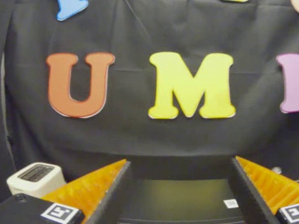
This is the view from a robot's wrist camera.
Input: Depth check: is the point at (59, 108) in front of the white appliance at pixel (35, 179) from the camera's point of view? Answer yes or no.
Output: No
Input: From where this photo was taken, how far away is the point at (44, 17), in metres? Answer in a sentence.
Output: Along the camera's viewing axis, the point at (44, 17) is 0.798 metres out.
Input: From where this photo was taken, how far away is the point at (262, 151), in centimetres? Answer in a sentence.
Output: Looking through the camera, the point at (262, 151) is about 73.5 centimetres away.
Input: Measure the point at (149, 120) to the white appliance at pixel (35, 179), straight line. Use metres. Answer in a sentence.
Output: The direct distance between the point at (149, 120) and the white appliance at pixel (35, 179) works out to 0.470 metres.
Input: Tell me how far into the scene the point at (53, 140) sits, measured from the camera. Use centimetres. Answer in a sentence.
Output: The point at (53, 140) lies at roughly 78.1 centimetres from the camera.
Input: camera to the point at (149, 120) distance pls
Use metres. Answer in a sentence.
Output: From where the picture was taken, the point at (149, 120) is about 0.766 metres away.
